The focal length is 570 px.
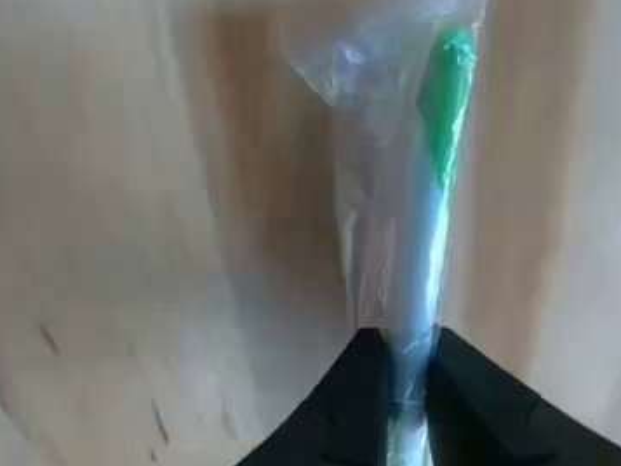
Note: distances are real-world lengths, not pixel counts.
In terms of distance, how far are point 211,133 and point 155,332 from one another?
0.142 feet

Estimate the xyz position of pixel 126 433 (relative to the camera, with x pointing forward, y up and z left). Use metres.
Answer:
(0.125, -0.044, 0.040)

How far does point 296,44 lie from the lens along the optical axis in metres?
0.08

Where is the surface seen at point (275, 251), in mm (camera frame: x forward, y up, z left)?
(103, -3, 6)

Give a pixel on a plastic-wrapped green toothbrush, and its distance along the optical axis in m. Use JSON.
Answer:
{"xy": [432, 146], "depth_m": 0.090}

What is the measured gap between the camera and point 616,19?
0.284 ft

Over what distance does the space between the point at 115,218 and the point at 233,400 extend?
52 mm

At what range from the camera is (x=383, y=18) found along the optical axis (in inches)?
3.20

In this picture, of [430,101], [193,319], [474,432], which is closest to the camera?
[474,432]

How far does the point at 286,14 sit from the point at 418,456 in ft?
0.26

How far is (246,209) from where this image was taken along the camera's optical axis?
0.10m

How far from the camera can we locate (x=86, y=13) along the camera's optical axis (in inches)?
3.03

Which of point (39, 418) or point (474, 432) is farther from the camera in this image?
point (39, 418)

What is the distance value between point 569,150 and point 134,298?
8.4 centimetres

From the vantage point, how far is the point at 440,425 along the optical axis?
0.270 ft

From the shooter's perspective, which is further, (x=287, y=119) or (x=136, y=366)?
(x=136, y=366)

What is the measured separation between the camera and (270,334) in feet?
0.38

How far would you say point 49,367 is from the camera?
4.37 inches
